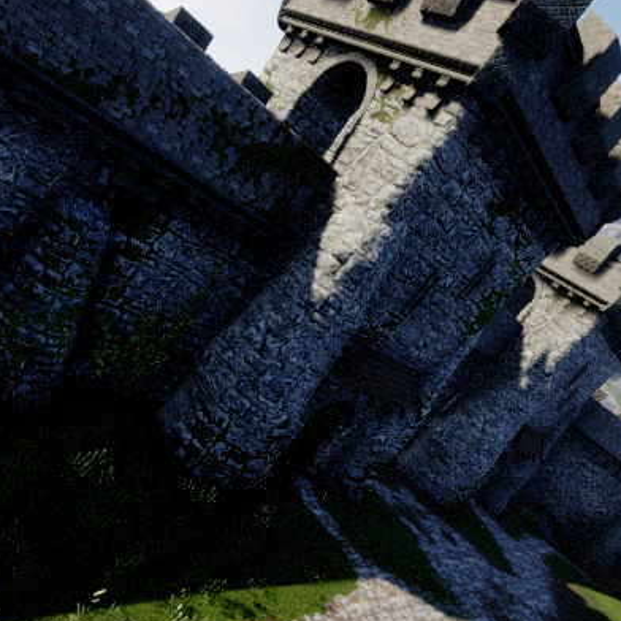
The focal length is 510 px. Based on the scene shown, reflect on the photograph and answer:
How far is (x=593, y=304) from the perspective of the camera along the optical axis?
99.8 ft

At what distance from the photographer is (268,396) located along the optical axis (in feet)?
51.7

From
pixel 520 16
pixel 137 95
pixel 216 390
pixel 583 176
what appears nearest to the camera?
pixel 137 95

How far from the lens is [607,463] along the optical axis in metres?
42.8

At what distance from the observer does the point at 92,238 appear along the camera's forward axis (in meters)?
12.8

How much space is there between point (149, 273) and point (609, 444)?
40960 mm

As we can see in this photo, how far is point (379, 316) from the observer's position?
59.4 feet

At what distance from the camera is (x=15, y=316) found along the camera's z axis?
1211 cm

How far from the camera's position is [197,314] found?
17401mm

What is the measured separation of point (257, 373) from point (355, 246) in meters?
4.81

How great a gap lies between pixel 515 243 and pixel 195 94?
1307cm

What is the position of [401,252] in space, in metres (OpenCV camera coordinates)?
(2.72, -1.72, 16.82)

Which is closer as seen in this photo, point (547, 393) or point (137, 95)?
point (137, 95)

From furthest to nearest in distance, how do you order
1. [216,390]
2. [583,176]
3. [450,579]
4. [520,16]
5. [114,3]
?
[450,579] → [583,176] → [216,390] → [520,16] → [114,3]

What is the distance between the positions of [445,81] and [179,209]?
26.7 feet

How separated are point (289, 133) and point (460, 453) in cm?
2298

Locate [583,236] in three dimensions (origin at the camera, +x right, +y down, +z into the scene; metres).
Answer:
(10.42, -2.69, 21.94)

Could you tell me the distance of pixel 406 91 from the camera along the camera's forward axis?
650 inches

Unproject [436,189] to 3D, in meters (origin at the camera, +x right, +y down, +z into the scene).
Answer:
(3.55, -3.46, 16.08)

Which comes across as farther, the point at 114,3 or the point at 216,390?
the point at 216,390

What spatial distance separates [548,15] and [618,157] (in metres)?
7.32

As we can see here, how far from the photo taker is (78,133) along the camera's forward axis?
12177 mm

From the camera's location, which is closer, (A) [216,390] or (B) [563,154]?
(A) [216,390]
